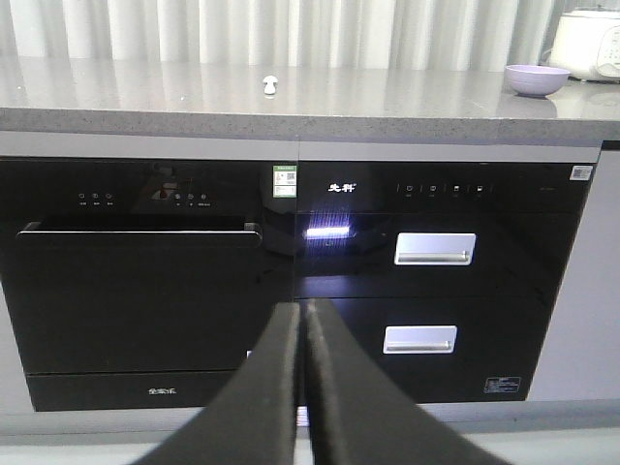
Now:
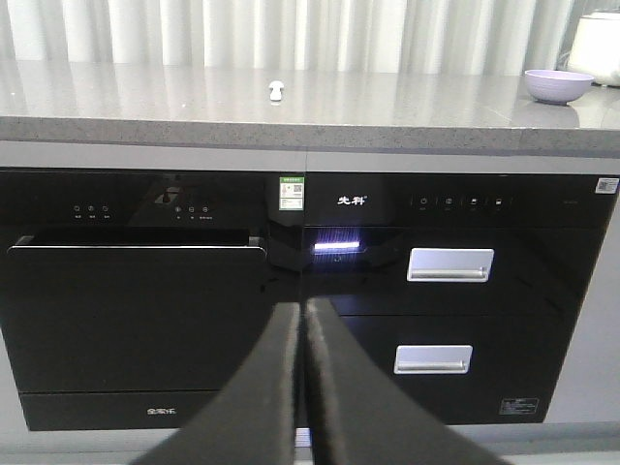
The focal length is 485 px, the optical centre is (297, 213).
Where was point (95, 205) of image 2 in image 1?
[99, 193]
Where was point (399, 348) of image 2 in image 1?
[388, 329]
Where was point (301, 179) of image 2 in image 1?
[294, 168]
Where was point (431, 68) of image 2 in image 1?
[419, 64]
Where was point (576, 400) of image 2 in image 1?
[557, 379]
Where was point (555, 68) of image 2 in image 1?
[538, 64]
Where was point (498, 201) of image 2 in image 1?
[479, 188]
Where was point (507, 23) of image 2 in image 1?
[491, 21]
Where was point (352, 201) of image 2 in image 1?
[342, 189]
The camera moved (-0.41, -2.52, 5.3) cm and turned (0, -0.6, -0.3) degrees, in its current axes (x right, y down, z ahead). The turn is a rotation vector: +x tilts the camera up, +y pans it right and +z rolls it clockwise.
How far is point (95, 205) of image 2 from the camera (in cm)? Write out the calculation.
Match in image 1: (99, 193)
Lens distortion: small
Corrected for the turn = (99, 193) rotated by (0, 0.6, 0.3) degrees = (105, 192)
Disparity in y = 192 - 205 = -13 px
Pixels from centre = 192 - 213 = -21 px
Depth = (focal length * move down - pixels from centre * move ahead) / disparity = (485 * (-2.52) - (-21) * 5.3) / (-13) = (-1222.2 - (-111.3)) / (-13) = -1110.9 / (-13) = 85.5 cm
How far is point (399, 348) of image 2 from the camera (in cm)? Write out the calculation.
Match in image 1: (388, 329)
Lens distortion: small
Corrected for the turn = (388, 329) rotated by (0, 0.6, 0.3) degrees = (393, 330)
Disparity in y = 330 - 348 = -18 px
Pixels from centre = 330 - 213 = 117 px
Depth = (focal length * move down - pixels from centre * move ahead) / disparity = (485 * (-2.52) - 117 * 5.3) / (-18) = (-1222.2 - 620.1) / (-18) = -1842.3 / (-18) = 102.3 cm
